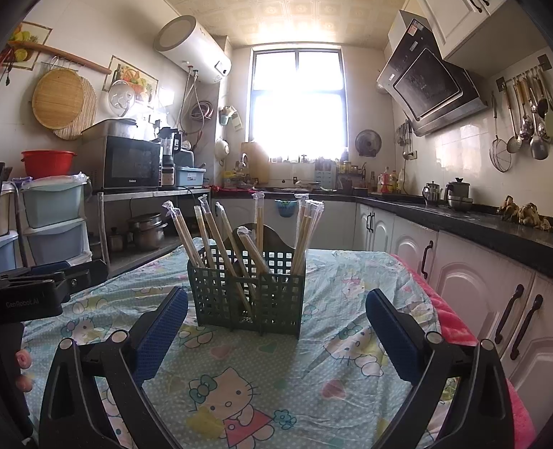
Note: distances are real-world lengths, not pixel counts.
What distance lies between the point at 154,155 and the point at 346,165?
1772 mm

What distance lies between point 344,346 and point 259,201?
10.35 inches

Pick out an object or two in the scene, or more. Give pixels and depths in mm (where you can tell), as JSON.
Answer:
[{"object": "caddy", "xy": [248, 286], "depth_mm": 310}, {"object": "chopsticks", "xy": [223, 251], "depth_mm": 306}, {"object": "black counter", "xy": [487, 223]}]

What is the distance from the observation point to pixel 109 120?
754mm

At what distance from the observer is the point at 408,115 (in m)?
1.412

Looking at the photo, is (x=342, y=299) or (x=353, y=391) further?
(x=342, y=299)

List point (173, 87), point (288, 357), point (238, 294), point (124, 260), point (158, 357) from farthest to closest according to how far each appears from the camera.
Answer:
point (173, 87)
point (124, 260)
point (238, 294)
point (288, 357)
point (158, 357)

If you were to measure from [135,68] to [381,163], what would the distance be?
246.6 cm

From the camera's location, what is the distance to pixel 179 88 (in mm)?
1699

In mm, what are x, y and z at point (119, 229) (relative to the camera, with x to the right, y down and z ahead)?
(-994, 28, 1139)

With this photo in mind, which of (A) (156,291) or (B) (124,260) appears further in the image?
(B) (124,260)

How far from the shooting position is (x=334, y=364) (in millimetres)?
239

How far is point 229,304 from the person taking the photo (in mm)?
316

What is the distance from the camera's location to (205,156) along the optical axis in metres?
2.094

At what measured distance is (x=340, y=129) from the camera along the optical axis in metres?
2.237

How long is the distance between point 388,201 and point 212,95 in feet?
6.608

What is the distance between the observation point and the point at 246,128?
2.318 m

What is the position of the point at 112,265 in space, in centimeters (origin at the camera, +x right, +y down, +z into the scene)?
(-82.1, 20.0, 86.4)
